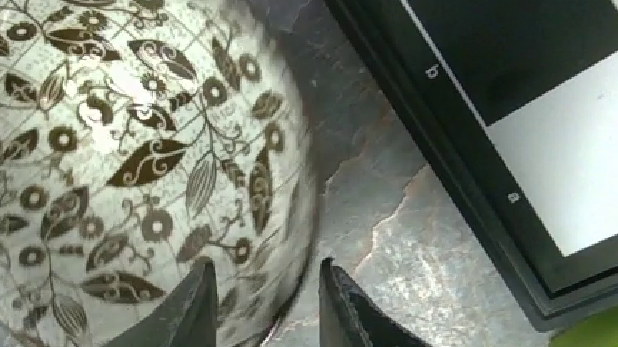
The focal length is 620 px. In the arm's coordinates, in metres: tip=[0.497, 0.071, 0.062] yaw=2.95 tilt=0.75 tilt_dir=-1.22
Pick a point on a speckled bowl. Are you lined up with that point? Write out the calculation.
Speckled bowl: at (52, 57)
Where the gripper would land, going straight down: (267, 278)
Error right in the image ≈ -0.066 m
Error up in the image ≈ 0.050 m
Image right, in the arm's axes = (cos(yaw), sin(yaw)) = (cos(2.95), sin(2.95)) = (-0.982, 0.190)
Image up, in the arm's axes = (-sin(yaw), cos(yaw)) = (-0.190, -0.982)
Move = error right * image right + error up * image up = -0.066 * (-0.982, 0.190) + 0.050 * (-0.190, -0.982) = (0.055, -0.062) m
Target = tip + move = (0.497, 0.071) + (0.055, -0.062) = (0.552, 0.009) m
Distance to move = sqrt(0.055^2 + (-0.062)^2) = 0.083 m
Lined up (within 0.02 m)? 0.083 >= 0.02, so no
